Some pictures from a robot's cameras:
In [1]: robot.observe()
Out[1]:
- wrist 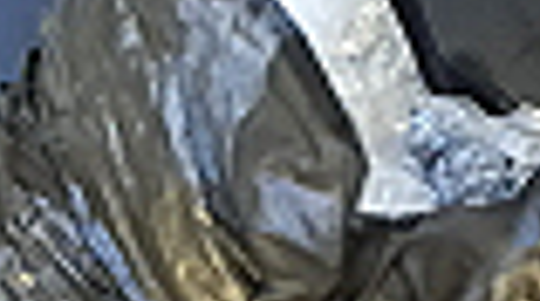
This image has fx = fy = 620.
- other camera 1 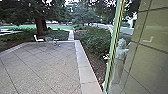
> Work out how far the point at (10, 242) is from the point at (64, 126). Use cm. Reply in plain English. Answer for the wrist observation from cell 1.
Looks like 2.9 centimetres.
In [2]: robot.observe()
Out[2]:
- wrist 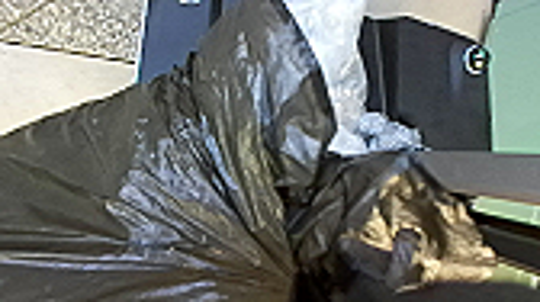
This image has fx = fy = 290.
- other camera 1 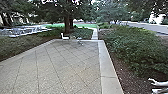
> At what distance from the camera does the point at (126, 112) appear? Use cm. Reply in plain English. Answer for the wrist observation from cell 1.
Somewhere near 13.4 centimetres.
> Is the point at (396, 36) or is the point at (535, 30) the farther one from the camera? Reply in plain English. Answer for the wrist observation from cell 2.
the point at (535, 30)
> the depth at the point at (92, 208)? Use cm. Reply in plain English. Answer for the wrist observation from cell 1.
13.2 centimetres.
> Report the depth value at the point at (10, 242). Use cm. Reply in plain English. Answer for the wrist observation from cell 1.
Close to 13.7 centimetres.
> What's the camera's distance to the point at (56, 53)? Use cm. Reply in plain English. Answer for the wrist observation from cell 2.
About 63.4 centimetres from the camera.
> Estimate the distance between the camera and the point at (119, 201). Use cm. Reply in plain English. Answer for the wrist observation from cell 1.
Its depth is about 13.0 centimetres.
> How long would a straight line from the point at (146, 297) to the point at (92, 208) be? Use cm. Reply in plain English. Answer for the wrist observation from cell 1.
I get 2.3 centimetres.
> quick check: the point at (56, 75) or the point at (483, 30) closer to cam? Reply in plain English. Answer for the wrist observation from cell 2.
That would be the point at (56, 75).
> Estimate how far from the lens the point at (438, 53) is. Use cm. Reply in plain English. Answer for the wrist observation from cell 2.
About 54.9 centimetres.
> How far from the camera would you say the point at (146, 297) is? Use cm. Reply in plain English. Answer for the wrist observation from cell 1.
Estimated at 12.3 centimetres.
